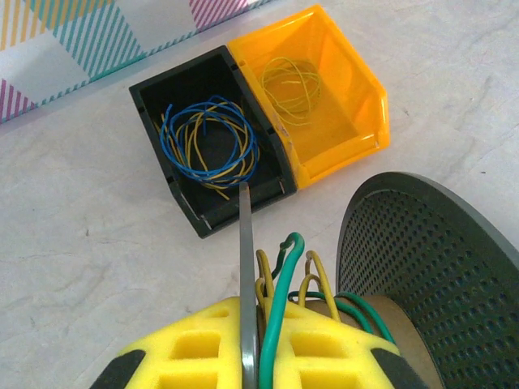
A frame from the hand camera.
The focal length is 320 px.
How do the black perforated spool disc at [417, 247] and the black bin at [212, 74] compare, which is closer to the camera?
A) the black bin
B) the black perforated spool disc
B
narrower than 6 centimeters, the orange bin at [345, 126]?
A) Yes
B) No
B
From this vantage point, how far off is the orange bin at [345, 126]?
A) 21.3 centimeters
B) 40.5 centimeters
B
